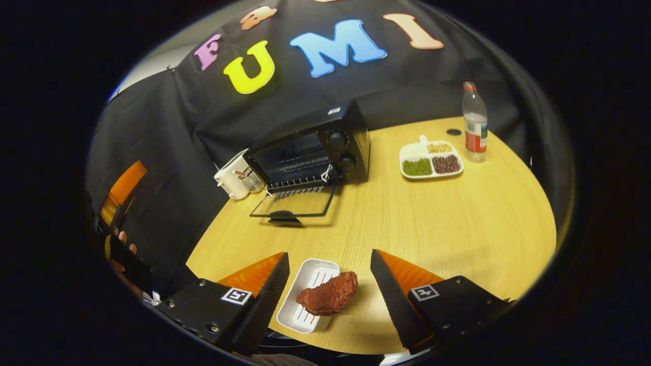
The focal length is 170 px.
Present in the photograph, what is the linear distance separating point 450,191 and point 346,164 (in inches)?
9.45

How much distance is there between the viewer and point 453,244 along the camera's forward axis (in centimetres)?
18.2

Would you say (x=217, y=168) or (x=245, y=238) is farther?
(x=217, y=168)

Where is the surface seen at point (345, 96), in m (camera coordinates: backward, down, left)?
(-0.564, -0.406, -0.072)

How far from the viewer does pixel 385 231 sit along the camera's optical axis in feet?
0.879

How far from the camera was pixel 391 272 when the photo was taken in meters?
0.096

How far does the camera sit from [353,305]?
0.177 meters

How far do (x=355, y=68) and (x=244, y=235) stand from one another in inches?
30.33

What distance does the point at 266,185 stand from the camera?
49.2 centimetres

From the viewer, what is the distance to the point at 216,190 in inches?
43.74

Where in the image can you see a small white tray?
(292, 314)

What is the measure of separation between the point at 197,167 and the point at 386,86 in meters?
1.341

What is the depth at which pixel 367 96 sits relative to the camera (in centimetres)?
53.7

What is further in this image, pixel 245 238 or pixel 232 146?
pixel 232 146

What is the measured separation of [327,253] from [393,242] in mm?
122

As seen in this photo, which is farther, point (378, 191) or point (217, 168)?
point (217, 168)

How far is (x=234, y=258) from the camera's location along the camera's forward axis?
36.4 cm

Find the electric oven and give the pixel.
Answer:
[310,153]

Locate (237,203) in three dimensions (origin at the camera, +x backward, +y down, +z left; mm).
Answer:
(-654, 89, 406)
